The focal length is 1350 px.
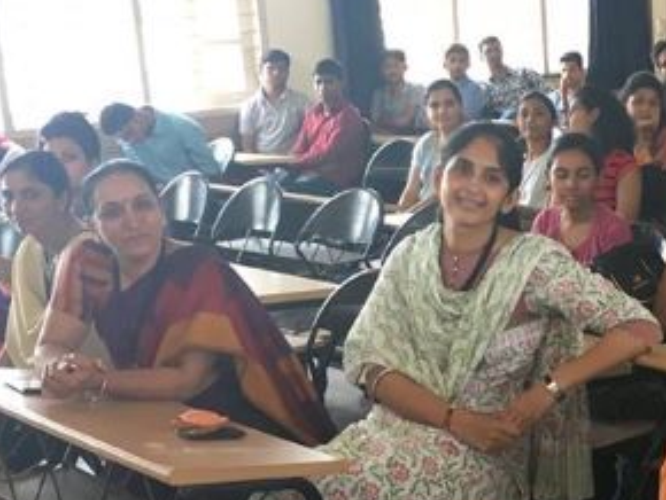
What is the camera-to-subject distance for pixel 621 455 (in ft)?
9.93

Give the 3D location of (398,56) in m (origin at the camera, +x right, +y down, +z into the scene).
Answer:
(0.45, -1.30, 9.16)

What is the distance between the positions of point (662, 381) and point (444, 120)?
131 inches

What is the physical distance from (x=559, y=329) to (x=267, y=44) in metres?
6.77

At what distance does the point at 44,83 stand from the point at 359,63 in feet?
6.91

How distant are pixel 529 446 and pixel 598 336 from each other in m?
0.29

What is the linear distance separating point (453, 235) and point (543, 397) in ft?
1.34

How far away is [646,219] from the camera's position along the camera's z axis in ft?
15.1

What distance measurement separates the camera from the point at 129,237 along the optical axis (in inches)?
118

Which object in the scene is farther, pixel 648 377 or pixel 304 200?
pixel 304 200

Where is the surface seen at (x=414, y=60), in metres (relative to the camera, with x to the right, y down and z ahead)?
(0.61, -1.39, 10.03)

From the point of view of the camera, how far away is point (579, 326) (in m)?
2.71

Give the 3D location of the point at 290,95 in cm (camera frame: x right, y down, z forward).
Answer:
(-26, -98, 874)

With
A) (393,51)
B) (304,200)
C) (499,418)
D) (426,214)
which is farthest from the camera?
(393,51)

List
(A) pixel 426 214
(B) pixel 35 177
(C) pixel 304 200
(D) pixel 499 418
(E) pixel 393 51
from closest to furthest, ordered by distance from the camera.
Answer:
(D) pixel 499 418, (B) pixel 35 177, (A) pixel 426 214, (C) pixel 304 200, (E) pixel 393 51

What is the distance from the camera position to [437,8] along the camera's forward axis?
10.1 m

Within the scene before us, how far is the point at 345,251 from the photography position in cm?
553

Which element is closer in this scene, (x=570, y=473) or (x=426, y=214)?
(x=570, y=473)

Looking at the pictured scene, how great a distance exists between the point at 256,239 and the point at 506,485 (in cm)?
346

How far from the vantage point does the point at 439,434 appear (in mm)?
2702

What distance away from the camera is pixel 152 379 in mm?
2842

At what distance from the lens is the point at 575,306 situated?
106 inches
